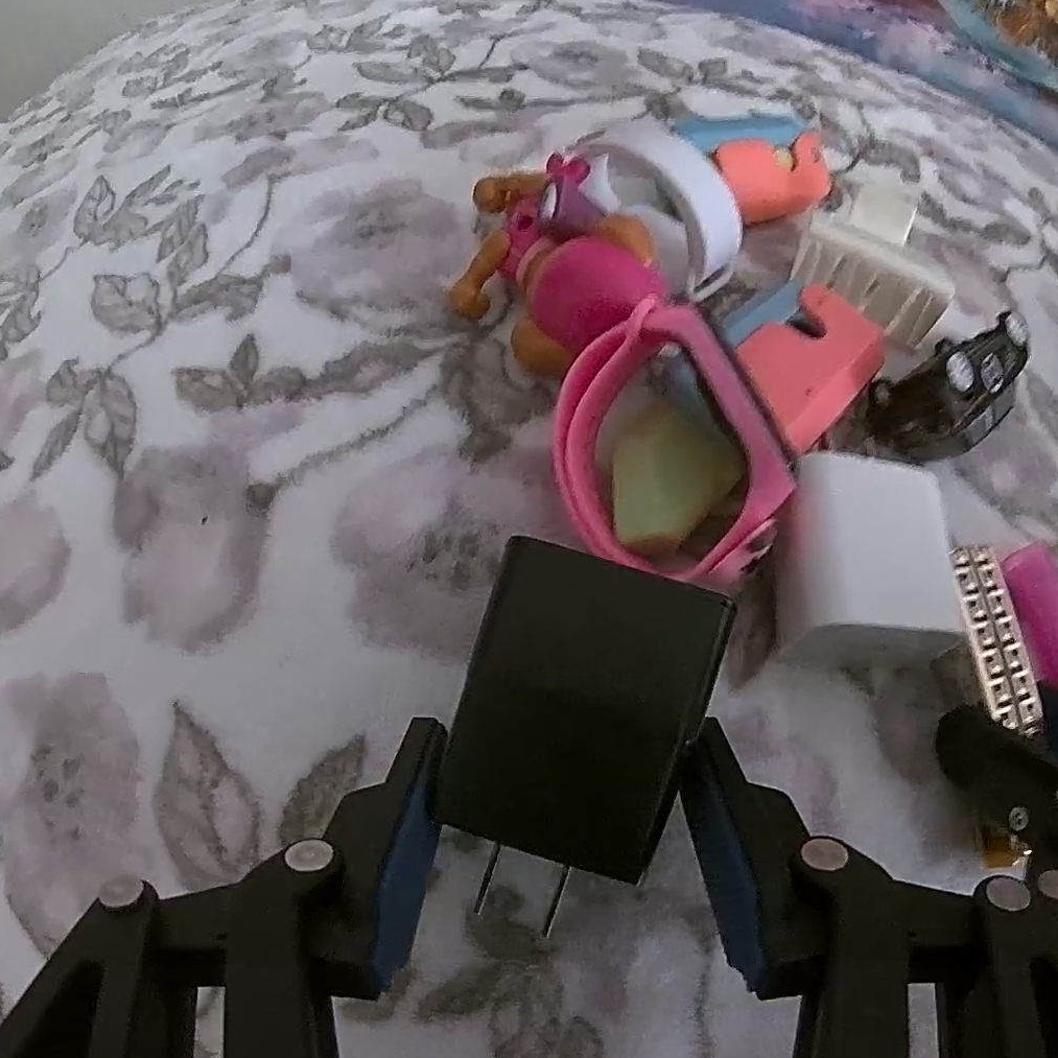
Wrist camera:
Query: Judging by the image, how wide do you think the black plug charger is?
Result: Approx. 1.4 inches.
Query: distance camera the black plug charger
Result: Approx. 3.9 inches.
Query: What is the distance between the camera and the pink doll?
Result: Approx. 5.7 inches.
